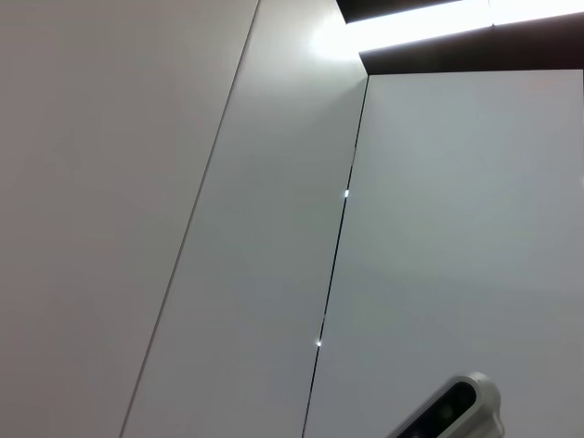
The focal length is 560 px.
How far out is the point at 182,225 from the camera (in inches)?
23.94

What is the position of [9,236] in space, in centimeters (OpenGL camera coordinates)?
(-20.8, -1.3, -42.0)

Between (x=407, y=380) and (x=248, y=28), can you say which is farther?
(x=407, y=380)

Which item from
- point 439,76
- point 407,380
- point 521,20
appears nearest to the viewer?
point 407,380

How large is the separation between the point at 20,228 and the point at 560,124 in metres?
0.87

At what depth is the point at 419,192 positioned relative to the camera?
3.349ft

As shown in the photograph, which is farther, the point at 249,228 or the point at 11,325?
the point at 249,228

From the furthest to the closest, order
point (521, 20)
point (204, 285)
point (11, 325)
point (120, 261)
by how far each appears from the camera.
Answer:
1. point (521, 20)
2. point (204, 285)
3. point (120, 261)
4. point (11, 325)

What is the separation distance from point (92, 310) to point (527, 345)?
627 millimetres

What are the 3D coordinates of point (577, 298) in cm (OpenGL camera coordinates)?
(41.5, -11.6, -83.6)

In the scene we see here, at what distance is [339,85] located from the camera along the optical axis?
1035mm

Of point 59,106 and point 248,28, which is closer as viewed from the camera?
point 59,106

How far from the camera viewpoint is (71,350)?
0.47 metres

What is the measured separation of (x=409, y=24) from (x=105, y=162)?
2.20 m

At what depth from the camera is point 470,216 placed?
958 millimetres

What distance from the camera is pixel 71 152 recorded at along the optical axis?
1.534 feet

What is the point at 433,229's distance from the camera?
97.7 cm

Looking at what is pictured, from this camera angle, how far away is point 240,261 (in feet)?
2.36

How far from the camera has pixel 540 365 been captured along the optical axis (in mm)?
815

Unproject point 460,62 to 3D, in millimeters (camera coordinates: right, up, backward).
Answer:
(754, 700, -2554)

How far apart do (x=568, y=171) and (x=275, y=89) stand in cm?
49.8

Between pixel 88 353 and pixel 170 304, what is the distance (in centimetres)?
11.5

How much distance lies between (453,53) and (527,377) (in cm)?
199.8
